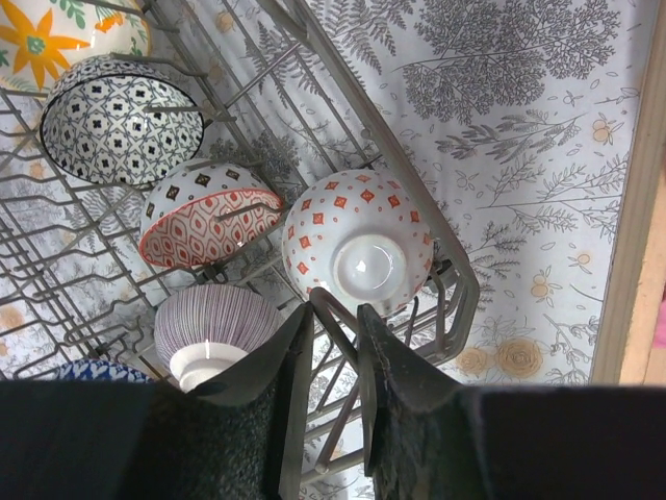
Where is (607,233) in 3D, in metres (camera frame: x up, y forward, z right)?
(0.017, 0.325, 0.218)

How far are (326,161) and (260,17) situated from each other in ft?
0.454

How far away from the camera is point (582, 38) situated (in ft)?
0.984

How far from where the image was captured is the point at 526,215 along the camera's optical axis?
338 mm

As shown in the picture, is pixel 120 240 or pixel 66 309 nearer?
pixel 120 240

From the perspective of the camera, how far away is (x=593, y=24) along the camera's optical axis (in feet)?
0.973

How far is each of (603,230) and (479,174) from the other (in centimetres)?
10.8

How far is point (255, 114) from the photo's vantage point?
37.8 centimetres

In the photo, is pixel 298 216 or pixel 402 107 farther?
pixel 402 107

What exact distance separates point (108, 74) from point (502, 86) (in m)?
0.297

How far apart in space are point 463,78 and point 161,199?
0.829 ft

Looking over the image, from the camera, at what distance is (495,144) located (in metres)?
0.331

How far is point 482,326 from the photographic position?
368 millimetres

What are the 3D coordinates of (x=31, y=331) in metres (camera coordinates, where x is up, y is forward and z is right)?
(-0.099, 0.521, -0.395)

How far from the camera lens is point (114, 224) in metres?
0.448

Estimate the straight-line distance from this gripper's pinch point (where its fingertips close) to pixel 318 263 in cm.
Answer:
10.6

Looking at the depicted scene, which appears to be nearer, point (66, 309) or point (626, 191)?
point (626, 191)

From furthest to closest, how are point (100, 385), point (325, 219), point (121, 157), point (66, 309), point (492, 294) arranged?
1. point (66, 309)
2. point (492, 294)
3. point (121, 157)
4. point (325, 219)
5. point (100, 385)

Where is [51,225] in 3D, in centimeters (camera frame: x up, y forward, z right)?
(3.4, 47.2, -33.5)

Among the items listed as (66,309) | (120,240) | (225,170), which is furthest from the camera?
(66,309)

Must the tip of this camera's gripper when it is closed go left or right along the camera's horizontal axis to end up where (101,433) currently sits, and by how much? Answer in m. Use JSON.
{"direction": "left", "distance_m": 0.018}

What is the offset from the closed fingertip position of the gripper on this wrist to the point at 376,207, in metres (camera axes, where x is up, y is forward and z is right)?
(0.047, 0.099, 0.025)

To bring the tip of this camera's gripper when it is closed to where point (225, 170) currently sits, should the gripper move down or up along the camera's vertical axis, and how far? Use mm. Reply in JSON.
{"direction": "up", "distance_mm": 81}

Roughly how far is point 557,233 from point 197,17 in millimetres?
372

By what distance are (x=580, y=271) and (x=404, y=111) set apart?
0.198 m

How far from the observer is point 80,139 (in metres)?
0.315

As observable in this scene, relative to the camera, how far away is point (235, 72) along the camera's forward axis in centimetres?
37.4
